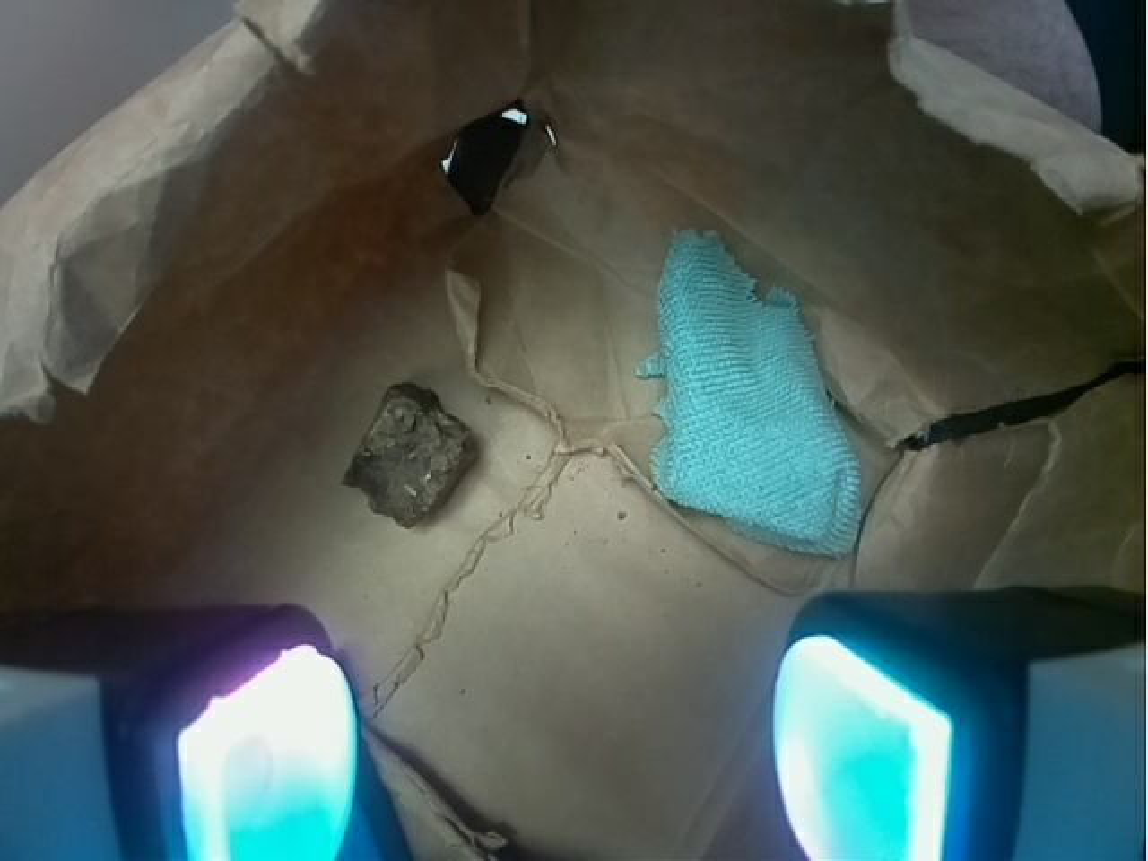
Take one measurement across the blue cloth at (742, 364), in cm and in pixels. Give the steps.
Real size: about 8.7 cm
Edge pixels: (729, 253), (764, 542)
Size in pixels = sqrt((764 - 729)^2 + (542 - 253)^2) = 291 px
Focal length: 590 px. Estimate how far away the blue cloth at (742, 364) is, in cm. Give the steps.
Depth = focal length * real size / size in pixels = 590 * 8.7 / 291 = 17.6 cm
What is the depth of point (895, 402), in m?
0.173
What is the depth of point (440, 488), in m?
0.170
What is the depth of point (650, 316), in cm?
19.9
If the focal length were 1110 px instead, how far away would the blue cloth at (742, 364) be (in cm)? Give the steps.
Depth = focal length * real size / size in pixels = 1110 * 8.7 / 291 = 33.2 cm
